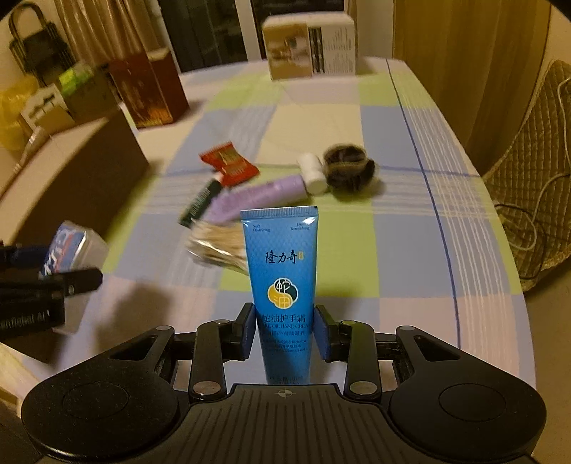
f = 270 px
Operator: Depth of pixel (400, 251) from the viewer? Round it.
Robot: 25 cm
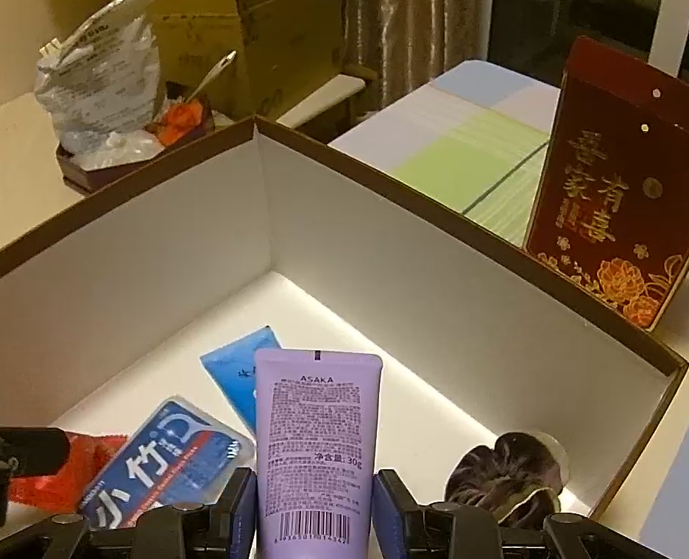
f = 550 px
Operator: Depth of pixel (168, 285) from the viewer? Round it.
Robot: 30 cm
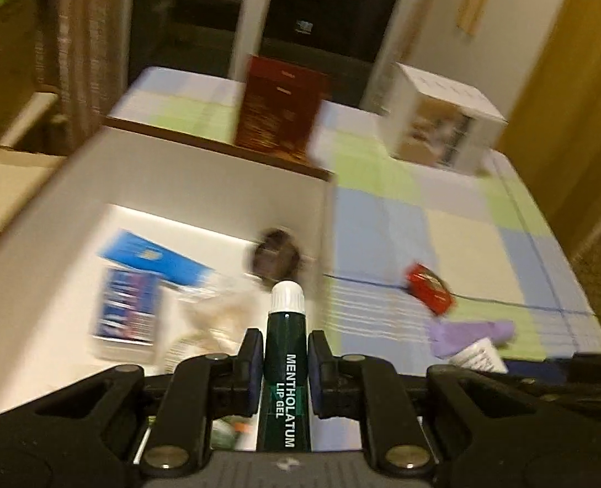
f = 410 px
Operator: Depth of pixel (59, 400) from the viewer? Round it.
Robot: 7 cm
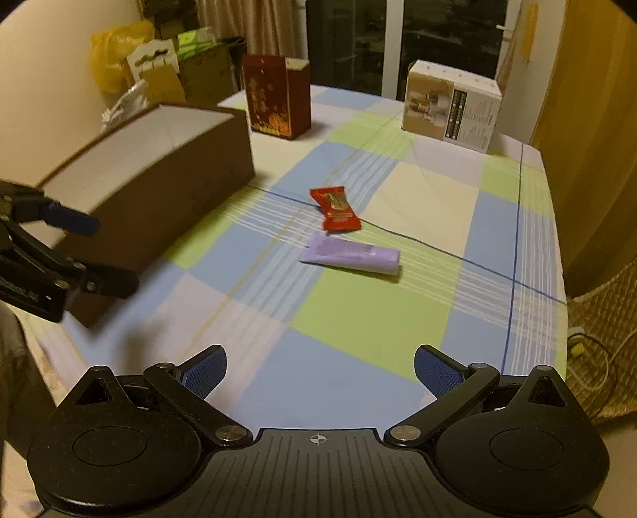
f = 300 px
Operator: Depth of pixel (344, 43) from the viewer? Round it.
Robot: 207 cm
